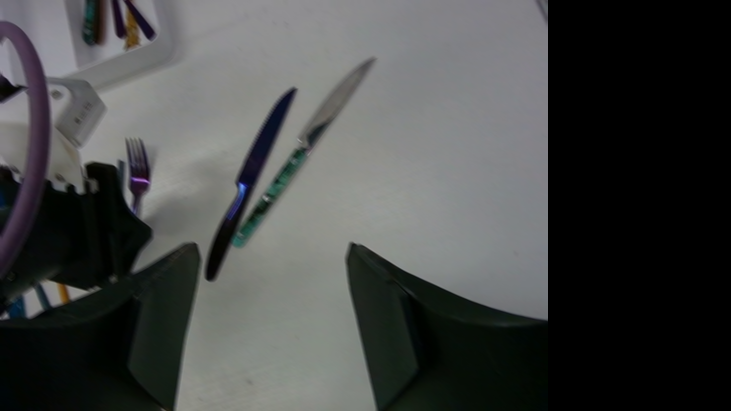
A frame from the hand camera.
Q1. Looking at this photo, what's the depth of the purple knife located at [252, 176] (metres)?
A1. 0.344 m

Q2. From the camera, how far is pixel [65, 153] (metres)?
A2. 0.212 m

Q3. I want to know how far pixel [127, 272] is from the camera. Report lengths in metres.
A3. 0.298 m

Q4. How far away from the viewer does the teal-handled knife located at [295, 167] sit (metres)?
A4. 0.334 m

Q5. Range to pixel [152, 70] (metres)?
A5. 0.382 m

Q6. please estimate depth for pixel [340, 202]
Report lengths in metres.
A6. 0.327 m

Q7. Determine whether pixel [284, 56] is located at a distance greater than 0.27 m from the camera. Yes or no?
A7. yes

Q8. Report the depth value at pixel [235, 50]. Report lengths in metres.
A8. 0.366 m

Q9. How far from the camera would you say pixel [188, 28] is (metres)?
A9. 0.380 m

